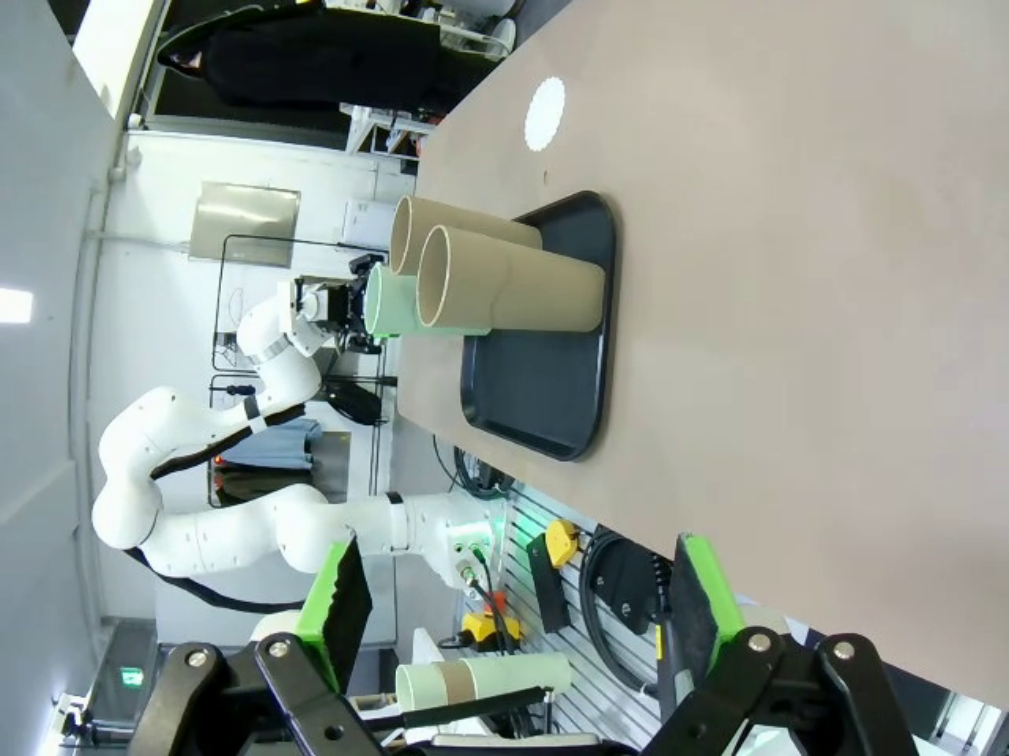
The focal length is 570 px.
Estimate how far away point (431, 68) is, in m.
2.160
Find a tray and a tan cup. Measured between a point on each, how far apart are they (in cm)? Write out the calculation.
Tray: pixel (533, 385), depth ≈ 63.4 cm
Tan cup: pixel (478, 282), depth ≈ 44.4 cm
Offset across the image ≈ 9.4 cm
Depth offset = 63.4 - 44.4 = 19.0 cm
Straight-line distance = √(offset across the image² + depth offset²) = √(9.4² + 19.0²) = 21.2 cm
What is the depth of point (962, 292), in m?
0.222
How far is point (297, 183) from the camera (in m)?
4.008
